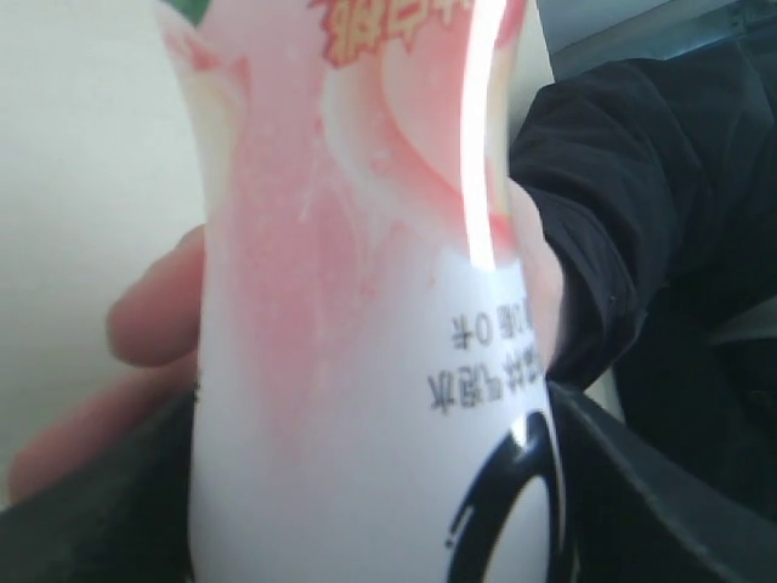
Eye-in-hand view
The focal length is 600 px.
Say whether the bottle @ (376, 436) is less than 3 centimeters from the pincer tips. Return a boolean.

False

